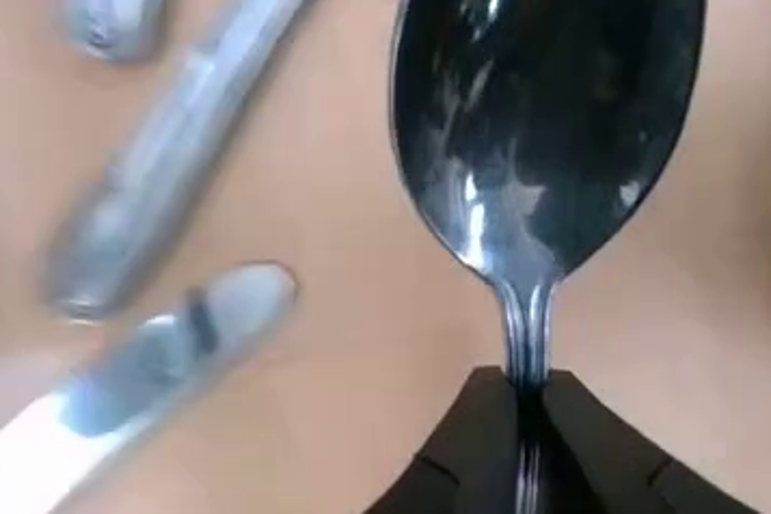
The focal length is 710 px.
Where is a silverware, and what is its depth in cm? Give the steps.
Position in the image: (87, 422)
Edge pixels: (2, 431), (61, 499)
Span in the image = sqrt((61 - 2)^2 + (499 - 431)^2) = 90 px
Real span: about 2.2 cm
Distance from the camera = focal length * real span / span in the image = 710 * 2.2 / 90 = 17.4 cm
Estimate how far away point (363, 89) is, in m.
0.141
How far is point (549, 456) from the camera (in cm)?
8.6
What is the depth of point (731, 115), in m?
0.133
